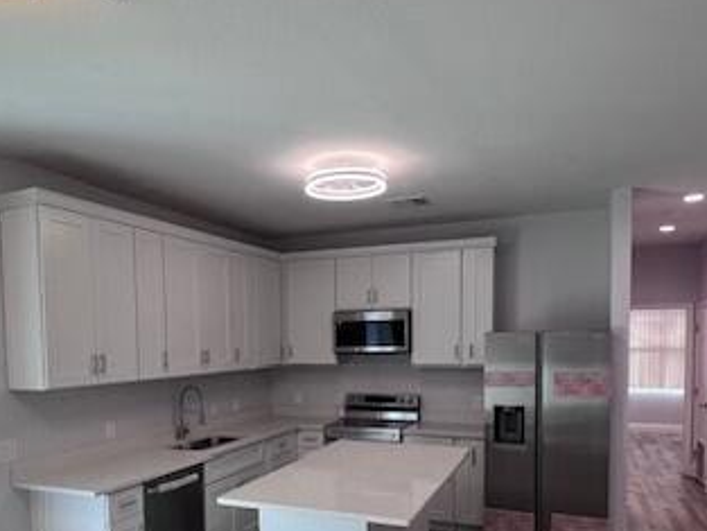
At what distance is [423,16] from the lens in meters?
2.16

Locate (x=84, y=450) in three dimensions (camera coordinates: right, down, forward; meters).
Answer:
(-1.75, 1.21, 3.60)

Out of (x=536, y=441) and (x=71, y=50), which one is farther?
(x=536, y=441)

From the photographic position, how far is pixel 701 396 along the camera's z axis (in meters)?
6.72

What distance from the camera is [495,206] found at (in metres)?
4.99

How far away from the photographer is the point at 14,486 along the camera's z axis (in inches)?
122

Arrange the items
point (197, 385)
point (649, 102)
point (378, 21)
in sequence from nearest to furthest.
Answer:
point (378, 21), point (649, 102), point (197, 385)

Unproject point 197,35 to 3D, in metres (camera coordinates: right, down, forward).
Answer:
(-0.55, -0.76, 2.20)

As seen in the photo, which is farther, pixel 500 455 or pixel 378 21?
pixel 500 455

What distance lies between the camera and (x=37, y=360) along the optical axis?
3118 millimetres

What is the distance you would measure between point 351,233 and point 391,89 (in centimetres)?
324

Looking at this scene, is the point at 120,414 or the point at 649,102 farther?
the point at 120,414

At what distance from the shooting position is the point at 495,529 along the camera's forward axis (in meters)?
4.41

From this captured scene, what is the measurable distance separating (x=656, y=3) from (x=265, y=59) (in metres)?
1.31

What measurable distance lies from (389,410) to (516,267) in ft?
5.49

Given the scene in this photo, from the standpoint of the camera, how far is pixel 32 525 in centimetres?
314

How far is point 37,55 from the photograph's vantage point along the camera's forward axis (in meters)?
2.29

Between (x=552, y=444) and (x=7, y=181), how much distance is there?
3.99 m

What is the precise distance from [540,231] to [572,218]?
0.26m

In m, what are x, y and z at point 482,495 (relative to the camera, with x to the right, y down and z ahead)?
(1.02, 1.88, 4.61)

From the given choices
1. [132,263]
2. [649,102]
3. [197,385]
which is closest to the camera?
[649,102]

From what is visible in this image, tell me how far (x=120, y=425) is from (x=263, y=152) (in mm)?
2115

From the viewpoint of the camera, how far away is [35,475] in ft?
10.5
